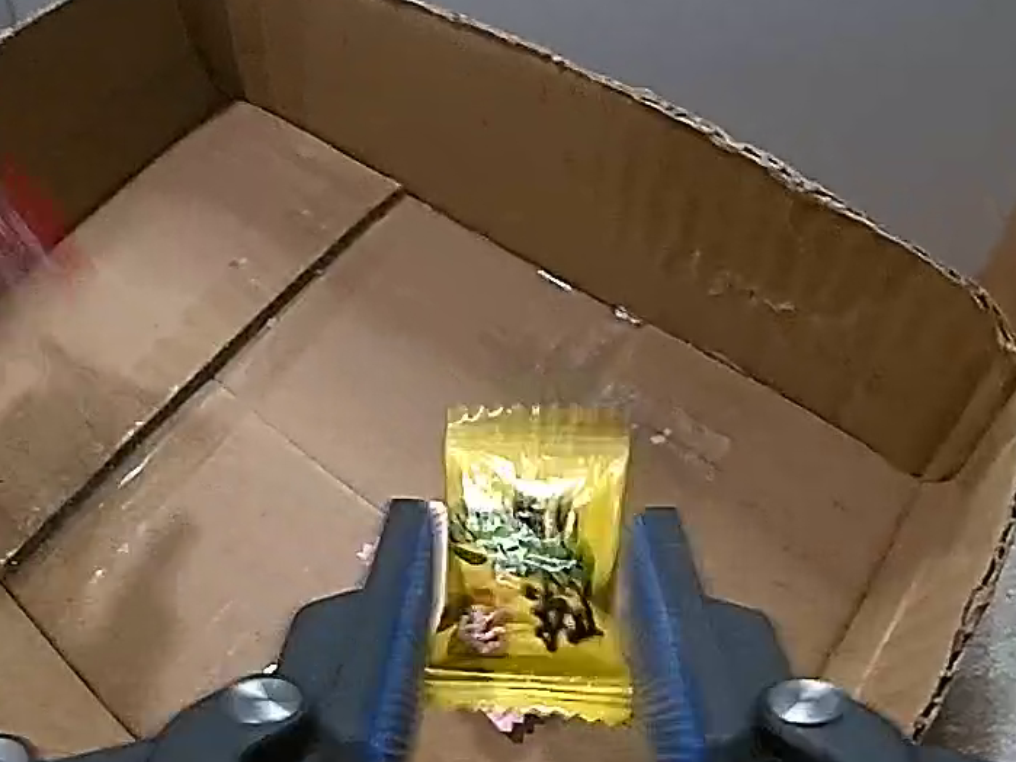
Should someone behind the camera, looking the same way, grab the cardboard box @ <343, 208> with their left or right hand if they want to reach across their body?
Right.
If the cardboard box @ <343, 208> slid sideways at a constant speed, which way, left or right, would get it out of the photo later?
Right.
